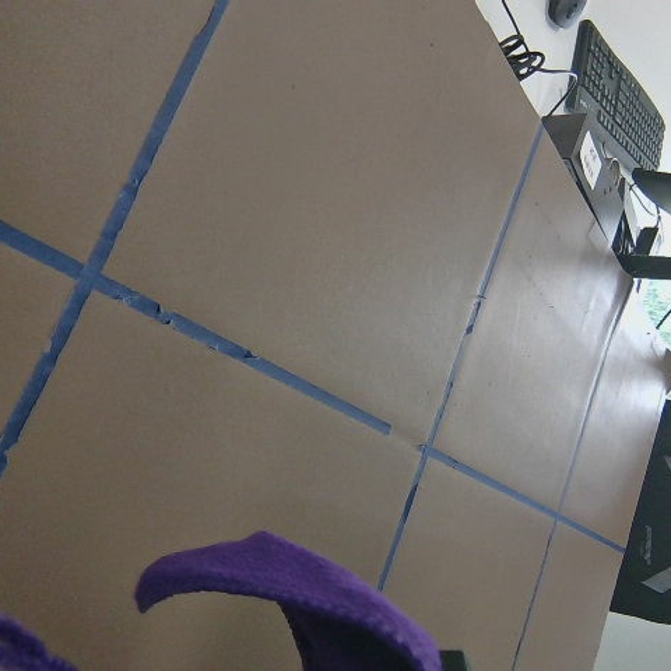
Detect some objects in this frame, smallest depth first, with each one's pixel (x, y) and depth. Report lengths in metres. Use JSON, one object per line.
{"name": "black coiled cable", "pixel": [524, 62], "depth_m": 0.782}
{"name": "black computer keyboard", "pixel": [635, 127], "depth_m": 1.204}

